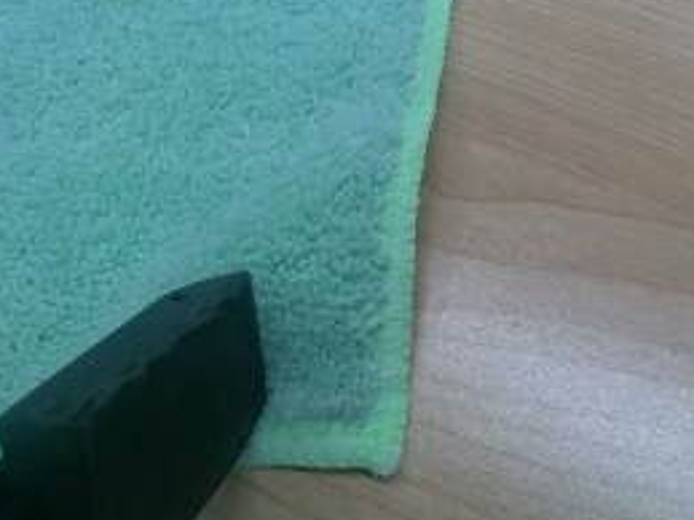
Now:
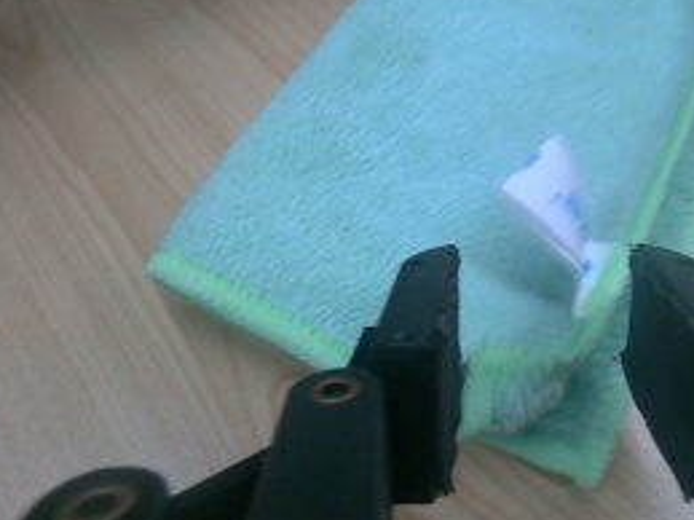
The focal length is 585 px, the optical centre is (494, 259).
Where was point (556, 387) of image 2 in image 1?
moved
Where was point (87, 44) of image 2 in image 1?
out of view
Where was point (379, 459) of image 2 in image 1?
on the gripper
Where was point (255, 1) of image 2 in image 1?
out of view
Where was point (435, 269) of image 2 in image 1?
on the gripper
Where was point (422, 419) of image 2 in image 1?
on the gripper
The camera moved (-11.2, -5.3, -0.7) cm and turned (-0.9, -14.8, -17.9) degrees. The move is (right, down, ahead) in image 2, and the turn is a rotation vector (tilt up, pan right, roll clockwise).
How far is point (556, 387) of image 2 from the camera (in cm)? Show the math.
Same point in image 1: it moved, so can't triangulate
Depth by eye ≈ 11.7 cm
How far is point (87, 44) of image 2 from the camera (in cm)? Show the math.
Same point in image 1: out of view, so can't triangulate
Depth by eye ≈ 21.1 cm
